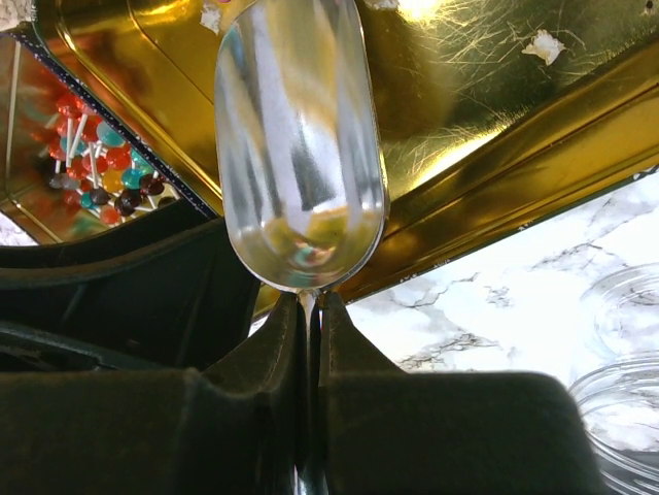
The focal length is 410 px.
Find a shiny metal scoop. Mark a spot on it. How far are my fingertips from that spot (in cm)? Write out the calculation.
Where the fingertips would meet: pixel (315, 303), depth ≈ 14.9 cm
Shiny metal scoop: pixel (303, 170), depth ≈ 13.0 cm
Forward = object depth - fingertip depth = 13.0 - 14.9 = -1.9 cm
Right of the fingertips ≈ -0.3 cm
Down from the fingertips ≈ -4.5 cm
Total distance = √(forward² + right² + down²) = √((-1.9)² + (-0.3)² + (-4.5)²) = 4.9 cm
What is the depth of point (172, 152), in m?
0.18
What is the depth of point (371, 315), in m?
0.27
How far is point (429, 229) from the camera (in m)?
0.17
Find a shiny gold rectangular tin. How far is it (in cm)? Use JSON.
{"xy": [501, 134], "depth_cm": 15.7}
